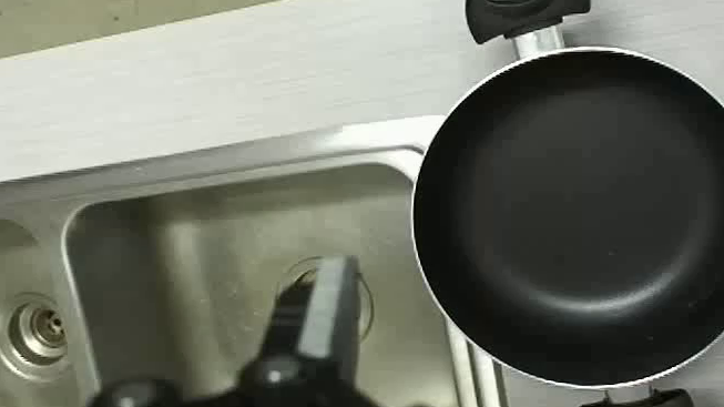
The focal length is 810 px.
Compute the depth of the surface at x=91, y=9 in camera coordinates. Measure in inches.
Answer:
Its depth is about 69.9 in.
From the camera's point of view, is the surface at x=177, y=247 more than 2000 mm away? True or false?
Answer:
False.
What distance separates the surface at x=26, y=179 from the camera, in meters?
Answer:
About 0.814 m.
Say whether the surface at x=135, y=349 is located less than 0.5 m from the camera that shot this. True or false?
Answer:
False.
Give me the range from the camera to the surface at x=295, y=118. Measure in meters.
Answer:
0.718 m, roughly.
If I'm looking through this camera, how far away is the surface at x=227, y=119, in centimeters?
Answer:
I'd estimate 73.8 cm.
